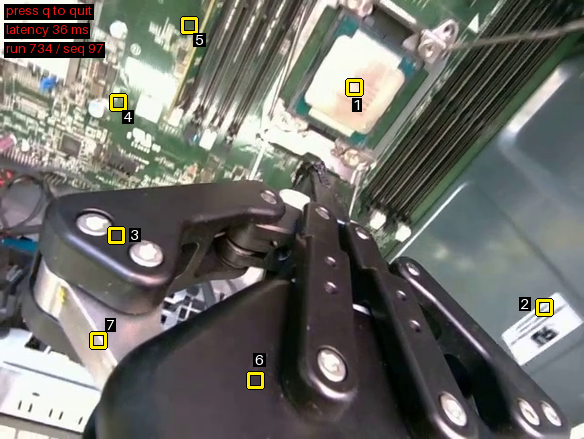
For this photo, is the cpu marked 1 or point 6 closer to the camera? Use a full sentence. The cpu marked 1 and point 6 differ in depth, and the closer of them is point 6.
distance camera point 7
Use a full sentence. The range from the camera to point 7 is 64 mm.
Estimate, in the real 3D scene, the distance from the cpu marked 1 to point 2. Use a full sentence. A string stretched from the cpu marked 1 to point 2 would measure 136 mm.
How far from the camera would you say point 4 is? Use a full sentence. The image puts point 4 at a depth of 207 mm.
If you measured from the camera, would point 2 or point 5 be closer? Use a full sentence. Of point 2 and point 5, the lower depth value goes to point 2.
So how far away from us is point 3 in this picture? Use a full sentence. Point 3 lies at roughly 72 mm from the camera.
